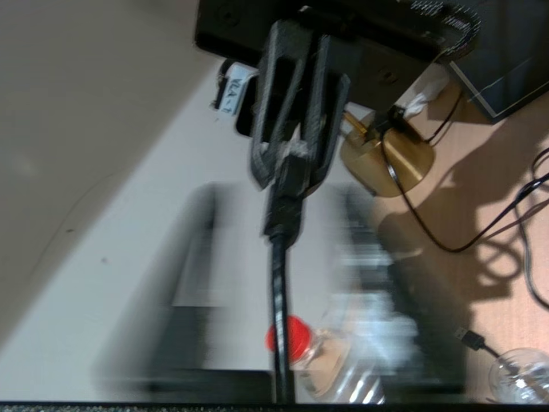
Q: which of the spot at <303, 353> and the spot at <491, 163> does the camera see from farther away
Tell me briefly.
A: My answer is the spot at <491, 163>.
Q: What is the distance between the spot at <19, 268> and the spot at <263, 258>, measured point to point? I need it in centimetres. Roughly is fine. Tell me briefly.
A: Around 29 cm.
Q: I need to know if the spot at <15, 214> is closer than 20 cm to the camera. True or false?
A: false
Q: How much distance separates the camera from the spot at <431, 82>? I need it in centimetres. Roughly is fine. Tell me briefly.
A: About 74 cm.
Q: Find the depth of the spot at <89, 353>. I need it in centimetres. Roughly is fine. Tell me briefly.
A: It's about 35 cm away.
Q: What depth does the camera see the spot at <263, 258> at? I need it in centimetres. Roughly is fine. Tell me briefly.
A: Approximately 51 cm.
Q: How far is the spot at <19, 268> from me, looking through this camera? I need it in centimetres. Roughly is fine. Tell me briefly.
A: Somewhere near 33 cm.
